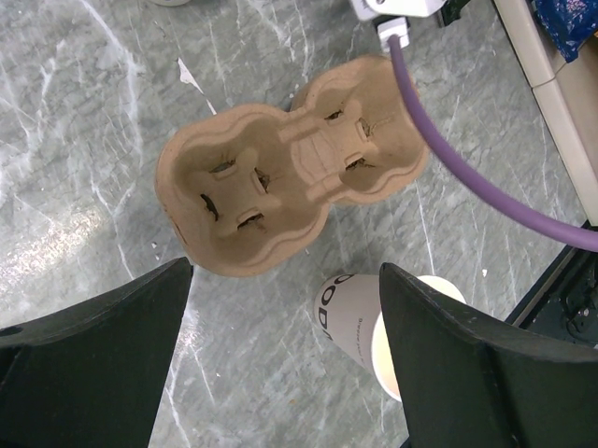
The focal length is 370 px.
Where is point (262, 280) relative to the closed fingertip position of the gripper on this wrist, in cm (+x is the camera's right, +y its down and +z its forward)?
(-2.5, 2.9, 16.9)

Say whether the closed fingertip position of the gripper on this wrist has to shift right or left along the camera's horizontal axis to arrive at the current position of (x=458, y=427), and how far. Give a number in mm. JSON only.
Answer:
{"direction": "right", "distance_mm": 40}

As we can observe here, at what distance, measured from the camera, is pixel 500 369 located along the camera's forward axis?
61 mm

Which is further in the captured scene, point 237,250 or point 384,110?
point 384,110

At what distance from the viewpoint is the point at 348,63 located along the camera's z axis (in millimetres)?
272

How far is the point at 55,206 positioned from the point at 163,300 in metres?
0.18

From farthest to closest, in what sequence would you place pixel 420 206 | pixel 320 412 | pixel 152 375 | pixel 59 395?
pixel 420 206 > pixel 320 412 > pixel 152 375 > pixel 59 395

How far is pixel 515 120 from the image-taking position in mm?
453

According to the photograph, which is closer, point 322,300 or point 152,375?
point 152,375

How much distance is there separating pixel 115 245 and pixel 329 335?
0.611 ft

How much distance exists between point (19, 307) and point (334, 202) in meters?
0.23

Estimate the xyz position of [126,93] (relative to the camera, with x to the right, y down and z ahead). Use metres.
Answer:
(-0.128, -0.099, 0.271)

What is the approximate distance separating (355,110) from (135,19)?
0.19m

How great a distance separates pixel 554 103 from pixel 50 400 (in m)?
0.57

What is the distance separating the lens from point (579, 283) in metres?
0.50

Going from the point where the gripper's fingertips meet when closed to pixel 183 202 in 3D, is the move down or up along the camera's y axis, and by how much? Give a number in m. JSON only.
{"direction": "up", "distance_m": 0.033}

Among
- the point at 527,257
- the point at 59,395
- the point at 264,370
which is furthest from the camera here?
the point at 527,257

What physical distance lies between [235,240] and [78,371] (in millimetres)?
196

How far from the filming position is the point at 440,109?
1.316 ft

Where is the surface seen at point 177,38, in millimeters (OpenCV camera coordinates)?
(-94, -148, 286)

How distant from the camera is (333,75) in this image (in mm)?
266

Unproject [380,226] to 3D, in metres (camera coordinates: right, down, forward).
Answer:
(0.084, 0.000, 0.370)

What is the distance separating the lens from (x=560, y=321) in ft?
1.62

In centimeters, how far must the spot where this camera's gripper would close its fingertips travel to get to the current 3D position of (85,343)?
8.2

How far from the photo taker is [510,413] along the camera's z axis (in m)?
0.06

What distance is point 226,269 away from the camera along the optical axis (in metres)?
0.23
